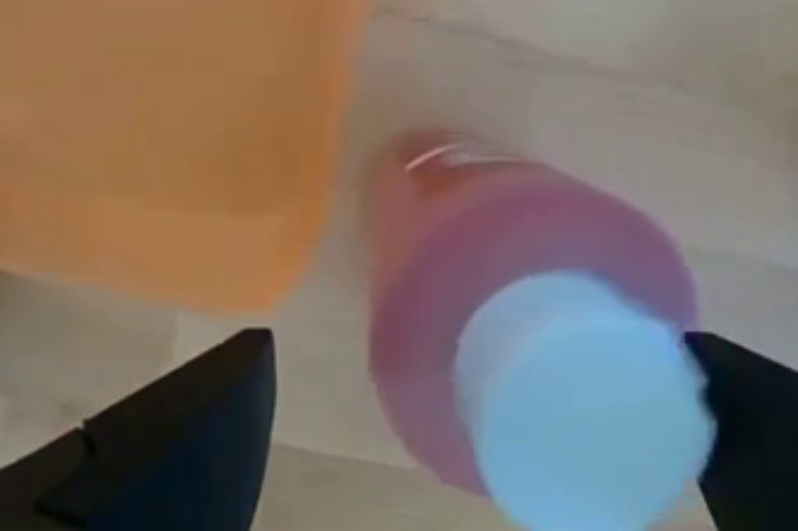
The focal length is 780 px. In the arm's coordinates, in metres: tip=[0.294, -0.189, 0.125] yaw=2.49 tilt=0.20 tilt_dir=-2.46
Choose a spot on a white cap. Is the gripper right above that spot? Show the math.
White cap: at (582, 404)
Where the gripper would land: (487, 365)
Offset right in the picture ≈ 0.007 m
Offset up in the picture ≈ 0.004 m
Picture right, in the arm's axes = (cos(yaw), sin(yaw)) = (cos(2.49), sin(2.49)) = (-0.795, 0.606)
Picture up, in the arm's axes = (-sin(yaw), cos(yaw)) = (-0.606, -0.795)
Move = offset right × picture right + offset up × picture up = 0.007 × (-0.795, 0.606) + 0.004 × (-0.606, -0.795) = (-0.008, 0.001) m
New position = tip + move = (0.294, -0.189) + (-0.008, 0.001) = (0.286, -0.188) m
Distance to move = √((-0.008)² + 0.001²) = 0.008 m
Lined up (within 0.02 m)? 0.008 < 0.02, so yes
